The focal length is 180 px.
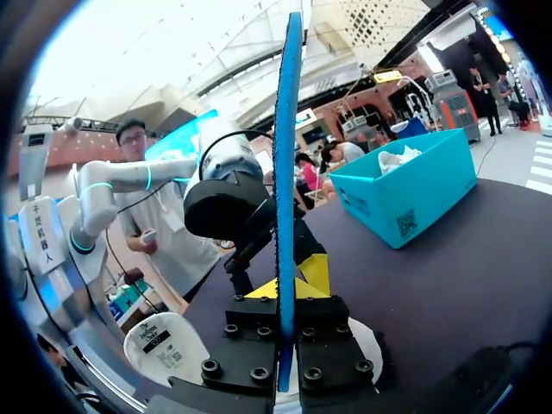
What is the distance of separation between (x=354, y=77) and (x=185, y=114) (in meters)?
6.158

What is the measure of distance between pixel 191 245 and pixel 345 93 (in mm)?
7352

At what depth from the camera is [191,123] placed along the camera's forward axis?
51.50 inches

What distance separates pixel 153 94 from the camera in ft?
10.090

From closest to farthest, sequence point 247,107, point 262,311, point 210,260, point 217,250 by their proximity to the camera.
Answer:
point 262,311 < point 210,260 < point 217,250 < point 247,107

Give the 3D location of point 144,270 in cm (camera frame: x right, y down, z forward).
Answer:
(-229.3, 92.9, 212.0)

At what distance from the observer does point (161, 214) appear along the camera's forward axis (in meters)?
0.714

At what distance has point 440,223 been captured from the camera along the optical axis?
0.856ft

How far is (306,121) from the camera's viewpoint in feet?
20.918

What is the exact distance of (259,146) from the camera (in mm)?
6642

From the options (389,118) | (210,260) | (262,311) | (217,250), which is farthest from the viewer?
(389,118)

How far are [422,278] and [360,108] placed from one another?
7014 mm

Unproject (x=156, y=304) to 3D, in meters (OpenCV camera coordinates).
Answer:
(-1.491, 1.051, 1.456)

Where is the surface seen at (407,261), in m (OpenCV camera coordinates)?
(0.198, 0.082, 0.247)

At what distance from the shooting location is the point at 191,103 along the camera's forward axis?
4.326 metres

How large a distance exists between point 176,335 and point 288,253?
0.503ft

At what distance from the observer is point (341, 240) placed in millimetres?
449

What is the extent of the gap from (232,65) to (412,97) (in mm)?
5306

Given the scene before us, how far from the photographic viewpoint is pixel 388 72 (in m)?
3.760

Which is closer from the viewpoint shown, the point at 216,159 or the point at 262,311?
the point at 262,311

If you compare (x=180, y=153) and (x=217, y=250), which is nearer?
(x=217, y=250)

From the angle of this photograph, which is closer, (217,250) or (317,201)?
(217,250)

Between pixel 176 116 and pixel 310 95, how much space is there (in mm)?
4947
